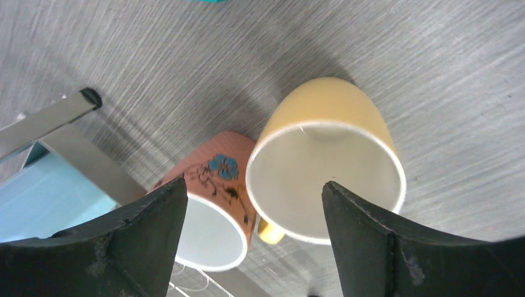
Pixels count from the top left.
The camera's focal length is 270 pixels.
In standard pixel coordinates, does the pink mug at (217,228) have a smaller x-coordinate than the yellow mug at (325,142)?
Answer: yes
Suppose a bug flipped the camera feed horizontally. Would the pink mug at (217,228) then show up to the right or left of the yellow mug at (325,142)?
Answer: right
